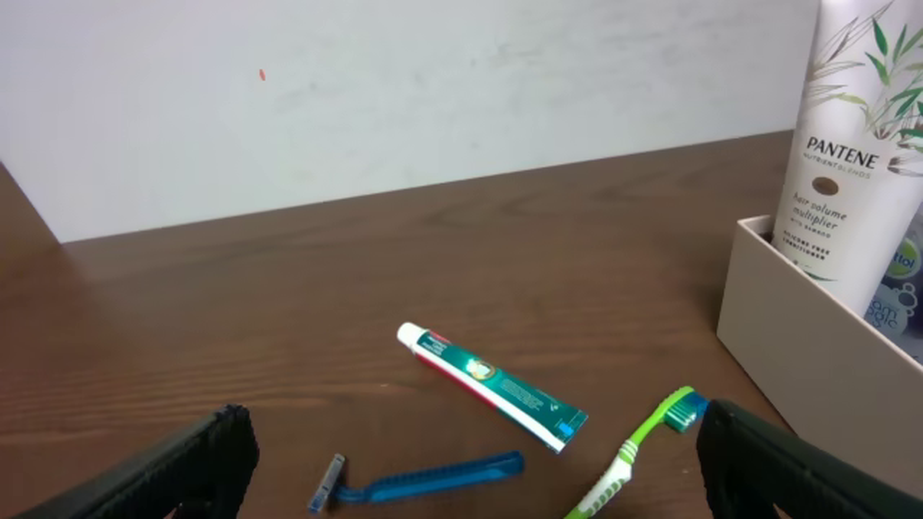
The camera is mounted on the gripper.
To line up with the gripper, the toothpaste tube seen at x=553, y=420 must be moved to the left in this image.
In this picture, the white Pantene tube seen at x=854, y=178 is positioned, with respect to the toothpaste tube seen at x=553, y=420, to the right.
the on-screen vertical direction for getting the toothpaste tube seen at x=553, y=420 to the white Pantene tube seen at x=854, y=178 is up
